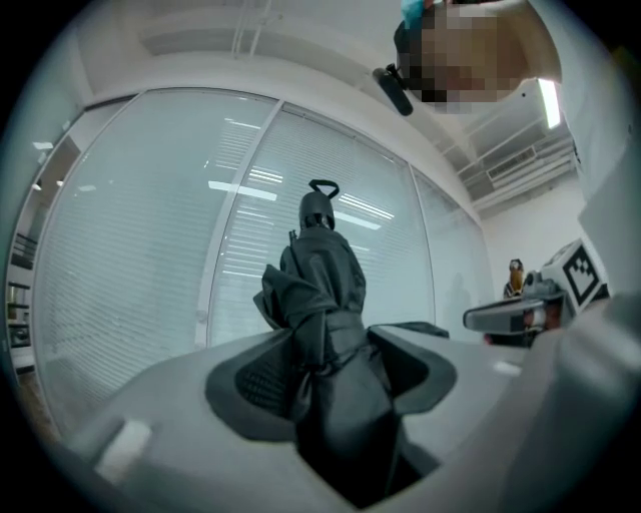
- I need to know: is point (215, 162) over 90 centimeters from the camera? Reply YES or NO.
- NO
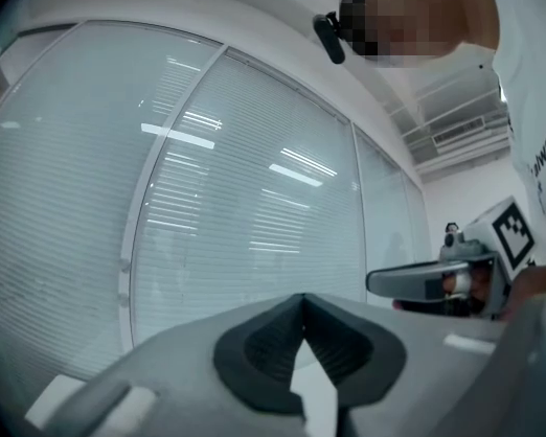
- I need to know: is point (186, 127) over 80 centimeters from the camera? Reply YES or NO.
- NO
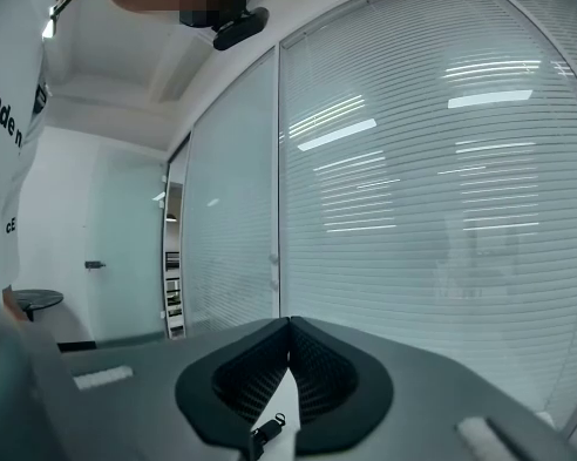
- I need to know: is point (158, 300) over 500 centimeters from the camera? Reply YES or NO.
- NO
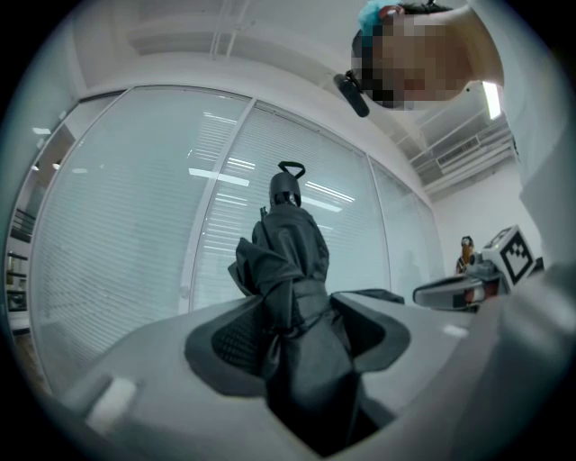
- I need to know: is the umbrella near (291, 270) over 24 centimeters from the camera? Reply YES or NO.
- NO
